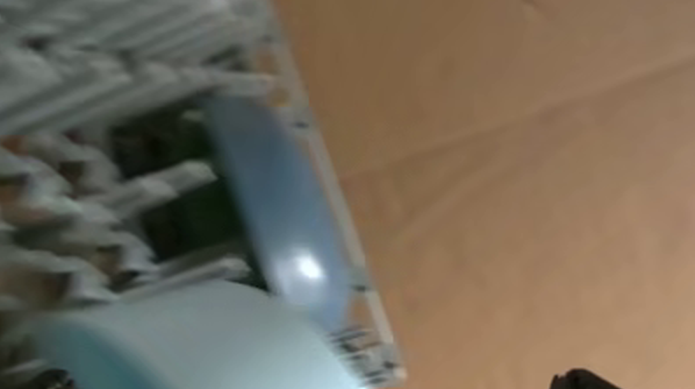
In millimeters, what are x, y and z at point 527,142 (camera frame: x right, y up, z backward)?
(204, 59, -666)

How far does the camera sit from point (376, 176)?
0.69 meters

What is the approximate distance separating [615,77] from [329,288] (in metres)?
0.45

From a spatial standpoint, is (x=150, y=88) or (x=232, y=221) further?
(x=150, y=88)

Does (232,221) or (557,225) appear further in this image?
(557,225)

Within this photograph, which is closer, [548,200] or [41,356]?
[41,356]

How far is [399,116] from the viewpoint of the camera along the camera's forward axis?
0.67 m

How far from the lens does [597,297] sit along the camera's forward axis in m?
0.70

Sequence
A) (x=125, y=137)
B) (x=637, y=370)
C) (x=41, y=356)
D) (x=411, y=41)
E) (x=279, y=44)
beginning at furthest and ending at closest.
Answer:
(x=637, y=370) → (x=411, y=41) → (x=279, y=44) → (x=125, y=137) → (x=41, y=356)

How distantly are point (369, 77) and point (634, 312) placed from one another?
1.391ft

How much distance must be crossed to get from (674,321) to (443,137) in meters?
0.36

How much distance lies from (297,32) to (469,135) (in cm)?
23.2

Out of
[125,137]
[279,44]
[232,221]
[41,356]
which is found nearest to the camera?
[41,356]

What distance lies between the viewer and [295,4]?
2.135ft

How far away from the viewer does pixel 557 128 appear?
65.9cm

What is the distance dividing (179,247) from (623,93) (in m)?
0.53

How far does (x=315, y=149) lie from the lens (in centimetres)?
61.4

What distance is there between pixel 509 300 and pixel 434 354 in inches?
4.67

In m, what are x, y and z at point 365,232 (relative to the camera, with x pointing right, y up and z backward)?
(0.021, -0.047, -0.708)

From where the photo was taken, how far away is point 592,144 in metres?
0.66

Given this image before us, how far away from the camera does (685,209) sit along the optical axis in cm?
66.8

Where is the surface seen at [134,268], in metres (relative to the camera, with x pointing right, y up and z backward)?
(-0.118, -0.041, -0.307)

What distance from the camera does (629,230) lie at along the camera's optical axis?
67.9 cm
